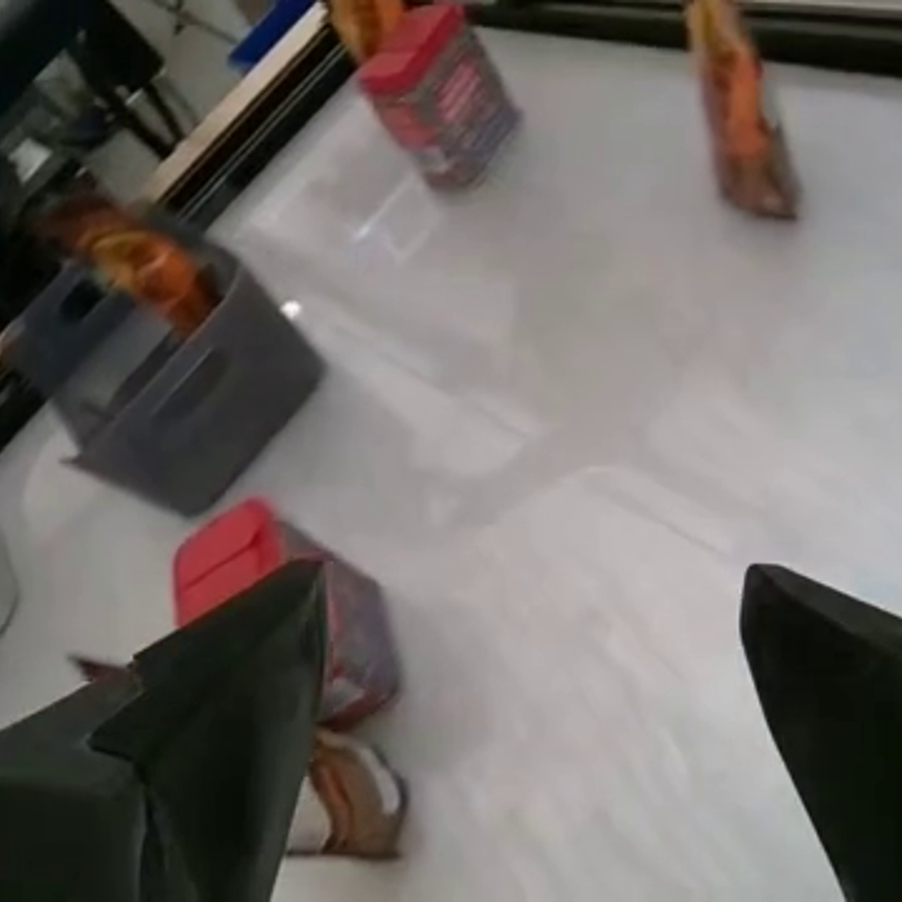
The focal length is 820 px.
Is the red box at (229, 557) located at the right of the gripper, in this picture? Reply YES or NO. NO
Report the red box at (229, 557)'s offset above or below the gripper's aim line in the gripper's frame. 8.4 cm down
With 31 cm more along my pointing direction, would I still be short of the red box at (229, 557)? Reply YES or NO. NO
